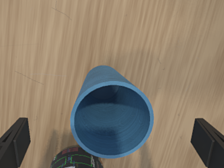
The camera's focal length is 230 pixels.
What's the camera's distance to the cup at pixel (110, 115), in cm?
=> 25.2 cm
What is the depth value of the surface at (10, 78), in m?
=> 0.276 m
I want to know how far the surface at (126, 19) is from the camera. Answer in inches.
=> 10.7 in
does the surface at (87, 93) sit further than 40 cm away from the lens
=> No
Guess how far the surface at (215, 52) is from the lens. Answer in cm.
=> 29.5 cm
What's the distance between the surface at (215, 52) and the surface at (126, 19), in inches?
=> 4.8 in
